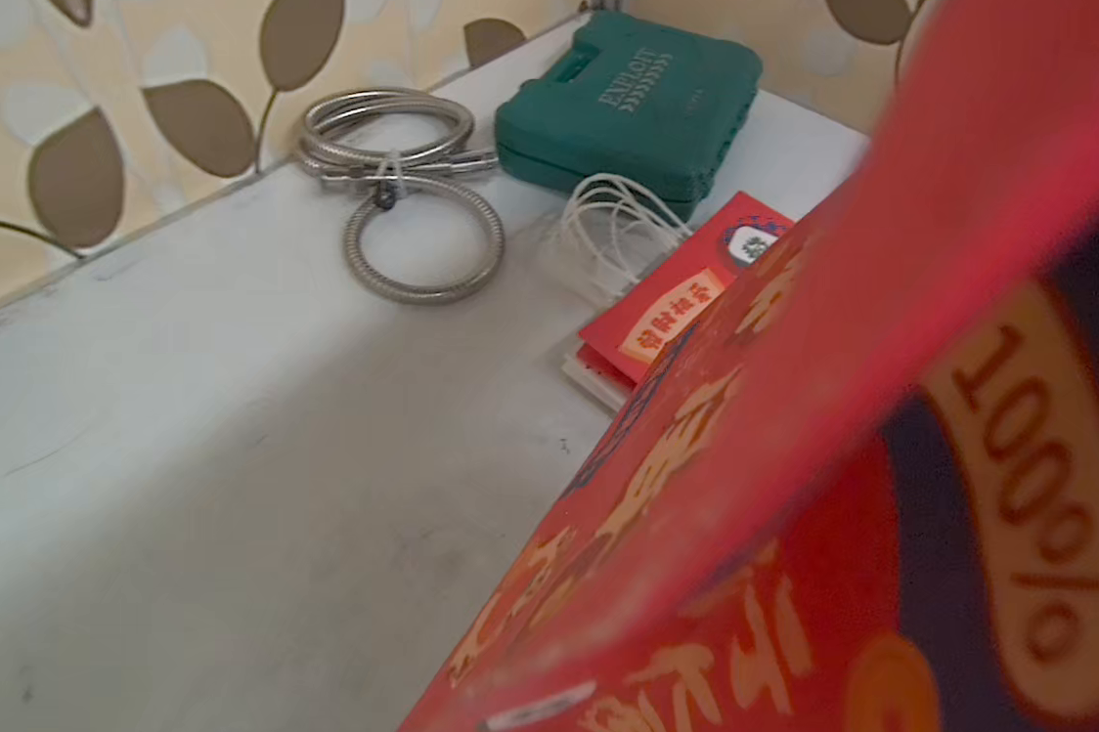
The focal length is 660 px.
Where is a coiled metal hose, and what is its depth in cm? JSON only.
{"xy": [398, 173], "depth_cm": 55.1}
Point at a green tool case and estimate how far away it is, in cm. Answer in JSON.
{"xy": [638, 104], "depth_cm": 58.7}
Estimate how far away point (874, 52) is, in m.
0.720
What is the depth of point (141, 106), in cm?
50.9
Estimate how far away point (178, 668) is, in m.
0.336
